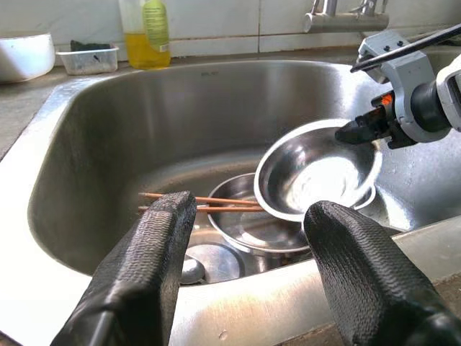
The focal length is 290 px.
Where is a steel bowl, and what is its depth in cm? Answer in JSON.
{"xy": [310, 167], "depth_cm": 38.6}
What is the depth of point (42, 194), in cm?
17.9
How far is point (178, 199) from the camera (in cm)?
9.3
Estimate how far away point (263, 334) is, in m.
0.091
